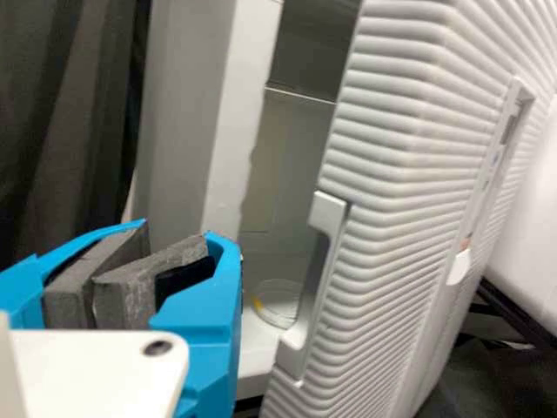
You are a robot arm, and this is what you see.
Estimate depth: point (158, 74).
~0.449 m

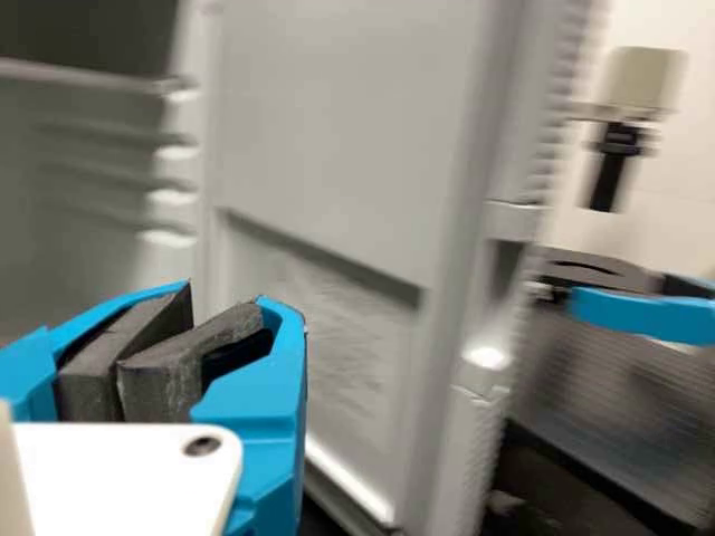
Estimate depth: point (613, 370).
~0.403 m

